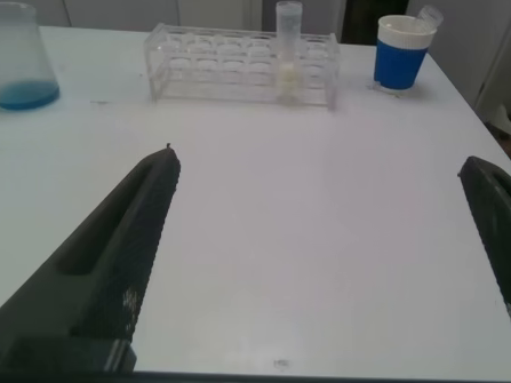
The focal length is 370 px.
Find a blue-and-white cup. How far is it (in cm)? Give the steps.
Location: (407, 32)
Edges: (401, 89), (408, 16)
Apparent size = √((408 - 401)² + (89 - 16)²) = 73 px
Actual size ≈ 10.0 cm
Distance = focal length × actual size / apparent size = 370 × 10.0 / 73 = 50.7 cm
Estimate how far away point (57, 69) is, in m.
0.53
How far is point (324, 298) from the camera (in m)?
0.28
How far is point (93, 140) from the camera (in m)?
0.41
